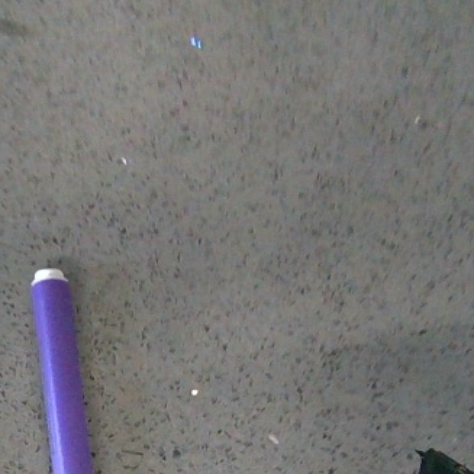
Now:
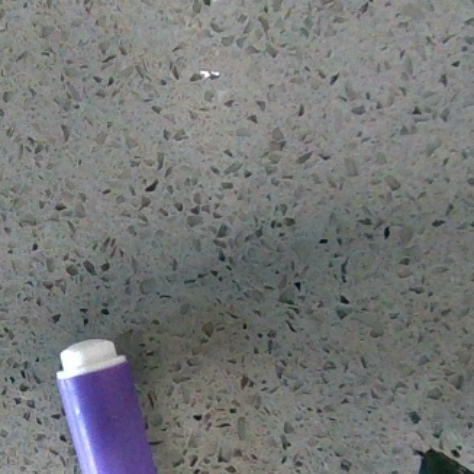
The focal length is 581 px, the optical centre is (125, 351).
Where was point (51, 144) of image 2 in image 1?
[44, 179]
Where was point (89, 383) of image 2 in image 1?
[49, 287]
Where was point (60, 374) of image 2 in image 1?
[34, 282]
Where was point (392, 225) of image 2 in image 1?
[204, 238]
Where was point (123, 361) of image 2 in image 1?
[67, 282]
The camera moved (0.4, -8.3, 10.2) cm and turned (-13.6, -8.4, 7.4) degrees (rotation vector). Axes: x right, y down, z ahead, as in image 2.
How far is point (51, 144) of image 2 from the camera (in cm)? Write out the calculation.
Same point in image 1: (44, 179)
Lens distortion: small
With the camera's turn undone = (44, 179) rotated by (13.6, 8.4, -7.4) degrees = (93, 26)
Shift in y = 26 - 144 = -118 px
Pixels from centre = 26 - 351 = -325 px
Depth = (focal length × move down - pixels from centre × move ahead) / shift = (581 × (-8.3) - (-325) × 10.2) / (-118) = (-4822.3 - (-3315)) / (-118) = -1507.3 / (-118) = 12.8 cm
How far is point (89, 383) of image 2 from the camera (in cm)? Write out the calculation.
Same point in image 1: (49, 287)
Lens distortion: small
With the camera's turn undone = (49, 287) rotated by (13.6, 8.4, -7.4) degrees = (116, 148)
Shift in y = 148 - 383 = -235 px
Pixels from centre = 148 - 351 = -203 px
Depth = (focal length × move down - pixels from centre × move ahead) / shift = (581 × (-8.3) - (-203) × 10.2) / (-235) = (-4822.3 - (-2070.6)) / (-235) = -2751.7 / (-235) = 11.7 cm
